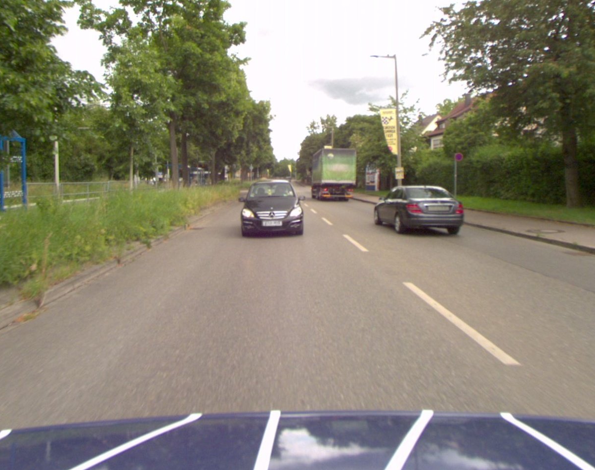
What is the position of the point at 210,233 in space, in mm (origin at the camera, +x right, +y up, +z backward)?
(-2871, 90, -14597)

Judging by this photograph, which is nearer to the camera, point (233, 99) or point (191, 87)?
point (233, 99)

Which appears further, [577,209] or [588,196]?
[588,196]

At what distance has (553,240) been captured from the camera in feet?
39.5

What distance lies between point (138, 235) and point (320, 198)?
26.0 meters

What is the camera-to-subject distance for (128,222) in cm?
993

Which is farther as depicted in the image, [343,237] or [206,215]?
[206,215]

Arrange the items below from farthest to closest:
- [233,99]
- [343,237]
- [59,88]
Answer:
[233,99], [343,237], [59,88]

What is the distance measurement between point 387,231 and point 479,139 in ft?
61.7

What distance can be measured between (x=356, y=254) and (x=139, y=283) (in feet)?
15.1

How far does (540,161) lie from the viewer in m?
21.7

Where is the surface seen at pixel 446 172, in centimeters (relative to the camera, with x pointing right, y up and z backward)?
(1102, 482, -3395)

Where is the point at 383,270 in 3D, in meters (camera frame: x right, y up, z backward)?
(1.51, -0.60, -8.27)

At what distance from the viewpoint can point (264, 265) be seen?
9.11m

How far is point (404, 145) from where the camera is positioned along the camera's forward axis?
4098 centimetres

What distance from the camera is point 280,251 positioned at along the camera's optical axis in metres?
10.5

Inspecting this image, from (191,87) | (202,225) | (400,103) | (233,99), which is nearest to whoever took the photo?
(202,225)

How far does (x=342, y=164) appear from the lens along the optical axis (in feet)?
106

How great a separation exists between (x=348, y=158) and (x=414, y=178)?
11104 mm

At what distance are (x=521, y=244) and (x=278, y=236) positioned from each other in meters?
6.49

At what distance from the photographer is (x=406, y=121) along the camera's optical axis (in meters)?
40.9

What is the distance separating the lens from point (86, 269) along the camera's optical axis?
795 centimetres

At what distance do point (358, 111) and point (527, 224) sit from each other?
45.6 metres
